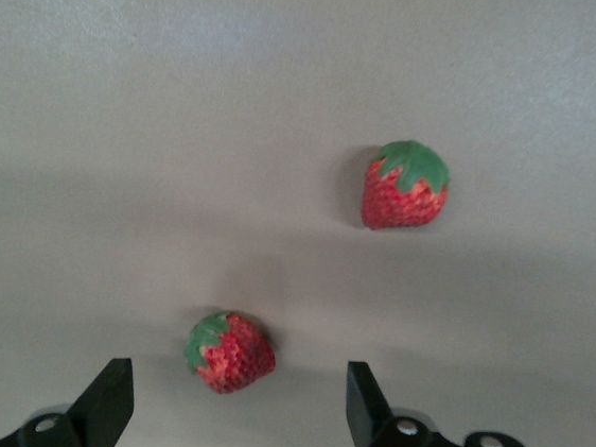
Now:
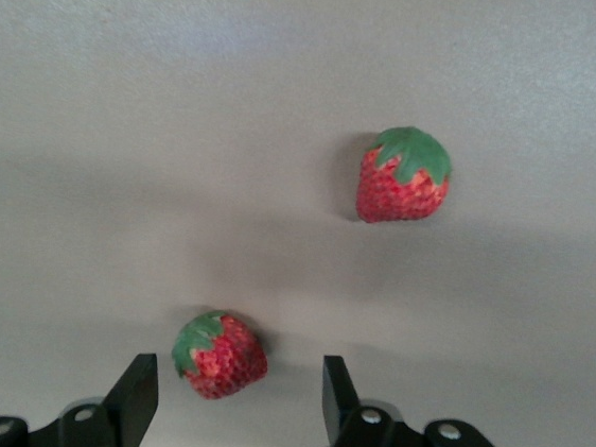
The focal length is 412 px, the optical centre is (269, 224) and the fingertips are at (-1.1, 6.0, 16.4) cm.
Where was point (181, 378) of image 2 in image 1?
[194, 374]
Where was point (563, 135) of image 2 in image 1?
[555, 148]
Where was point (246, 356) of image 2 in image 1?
[252, 350]
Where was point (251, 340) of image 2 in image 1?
[257, 335]
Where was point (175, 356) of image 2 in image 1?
[187, 354]
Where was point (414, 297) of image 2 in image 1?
[416, 300]
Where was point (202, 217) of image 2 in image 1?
[214, 224]
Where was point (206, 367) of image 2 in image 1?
[215, 363]
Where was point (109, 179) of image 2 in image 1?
[131, 189]
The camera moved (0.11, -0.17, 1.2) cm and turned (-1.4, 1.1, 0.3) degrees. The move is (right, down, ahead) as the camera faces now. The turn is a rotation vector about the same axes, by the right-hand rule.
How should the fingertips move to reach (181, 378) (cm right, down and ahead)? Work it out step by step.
In image 1: (194, 374)
Lens distortion: small
Without the rotation = (194, 374) rotated by (1.4, -1.1, -0.3) degrees = (187, 364)
Disparity in y = 364 - 378 = -14 px
Pixels from centre = 364 - 224 = 140 px
Depth = (focal length · move down - pixels from centre · move ahead) / disparity = (412 · (-0.17) - 140 · 1.2) / (-14) = (-70.04 - 168) / (-14) = -238.04 / (-14) = 17.0 cm
Right of the camera = (x - centre x) · depth / focal length = (181 - 269) · 17.0 / 412 = -3.6 cm
Down from the camera = (y - centre y) · depth / focal length = (378 - 224) · 17.0 / 412 = 6.4 cm
From the fingertips = (right, down, depth) - fingertips = (-3.6, 6.4, 17.0) - (-1.1, 6.0, 16.4) = (-2.5, 0.4, 0.6) cm
If I closed now, would that point be between the fingertips? maybe
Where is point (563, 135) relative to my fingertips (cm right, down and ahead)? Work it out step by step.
In image 1: (555, 148)
Lens distortion: small
Without the rotation = (555, 148) rotated by (1.4, -1.1, -0.3) degrees = (544, 137)
Disparity in x = 544 - 563 = -19 px
Pixels from centre = 544 - 269 = 275 px
Depth = (focal length · move right - pixels from centre · move ahead) / disparity = (412 · 0.11 - 275 · 1.2) / (-19) = (45.32 - 330) / (-19) = -284.68 / (-19) = 15.0 cm
Right of the camera = (x - centre x) · depth / focal length = (563 - 269) · 15.0 / 412 = 10.7 cm
Down from the camera = (y - centre y) · depth / focal length = (135 - 224) · 15.0 / 412 = -3.2 cm
From the fingertips = (right, down, depth) - fingertips = (10.7, -3.2, 15.0) - (-1.1, 6.0, 16.4) = (11.8, -9.2, -1.4) cm
If I closed now, would that point be between the fingertips? no
